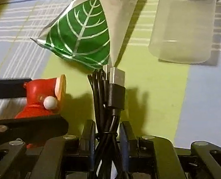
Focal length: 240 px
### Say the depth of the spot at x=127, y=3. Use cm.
22.7 cm

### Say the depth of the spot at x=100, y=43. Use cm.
21.5 cm

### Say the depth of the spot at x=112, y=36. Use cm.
21.8 cm

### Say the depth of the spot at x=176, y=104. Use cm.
18.5 cm

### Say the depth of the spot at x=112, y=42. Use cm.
21.8 cm

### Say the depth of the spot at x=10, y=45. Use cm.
30.0 cm

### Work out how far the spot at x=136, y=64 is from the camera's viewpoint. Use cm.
21.5 cm

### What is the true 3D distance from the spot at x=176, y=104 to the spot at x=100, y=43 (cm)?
8.6 cm

